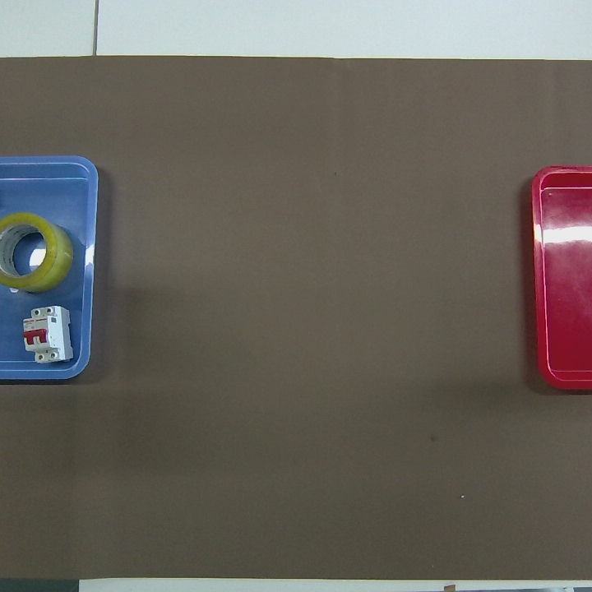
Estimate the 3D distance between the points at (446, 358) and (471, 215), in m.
0.224
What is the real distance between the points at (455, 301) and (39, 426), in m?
0.648
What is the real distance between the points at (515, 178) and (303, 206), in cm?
33.2
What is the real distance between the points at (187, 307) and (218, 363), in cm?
9.8
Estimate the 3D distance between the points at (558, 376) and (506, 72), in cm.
47.9
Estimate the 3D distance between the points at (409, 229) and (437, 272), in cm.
7.9
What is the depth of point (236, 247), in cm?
87.1
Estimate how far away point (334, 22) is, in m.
0.916
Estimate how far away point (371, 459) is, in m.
0.835
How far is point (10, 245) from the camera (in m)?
0.832
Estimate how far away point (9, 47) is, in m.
0.911
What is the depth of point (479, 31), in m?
0.912
